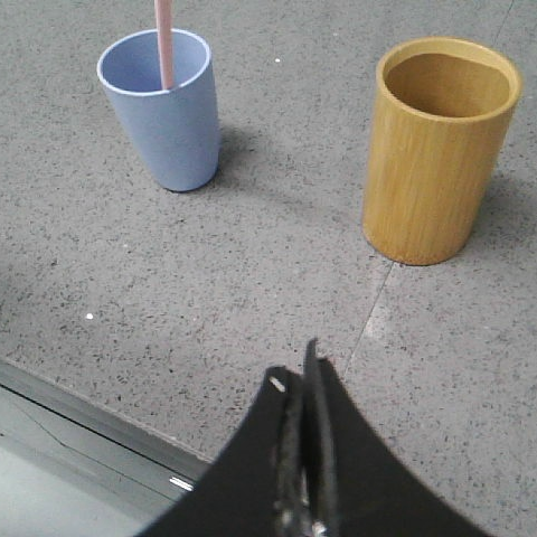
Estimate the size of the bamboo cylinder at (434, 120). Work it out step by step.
Physical span ~ 14.7 cm
Edges: (385, 254), (463, 41)
Span in pixels = sqrt((463 - 385)**2 + (254 - 41)**2) = 227 px
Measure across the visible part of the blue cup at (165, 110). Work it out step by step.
Physical span ~ 7.1 cm
Edges: (126, 130), (214, 86)
Span in pixels = sqrt((214 - 126)**2 + (130 - 86)**2) = 98 px
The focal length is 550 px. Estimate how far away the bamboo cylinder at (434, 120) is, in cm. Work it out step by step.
Distance from the camera = focal length * physical span / span in pixels = 550 * 14.7 / 227 = 35.6 cm
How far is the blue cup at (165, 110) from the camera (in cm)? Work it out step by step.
Distance from the camera = focal length * physical span / span in pixels = 550 * 7.1 / 98 = 39.8 cm
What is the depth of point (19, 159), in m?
0.486
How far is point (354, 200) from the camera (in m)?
0.439
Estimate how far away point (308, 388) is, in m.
0.100
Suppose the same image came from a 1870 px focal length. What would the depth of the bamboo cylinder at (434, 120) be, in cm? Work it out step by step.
Distance from the camera = focal length * physical span / span in pixels = 1870 * 14.7 / 227 = 121.1 cm
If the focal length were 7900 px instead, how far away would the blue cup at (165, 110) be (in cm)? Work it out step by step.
Distance from the camera = focal length * physical span / span in pixels = 7900 * 7.1 / 98 = 572.3 cm
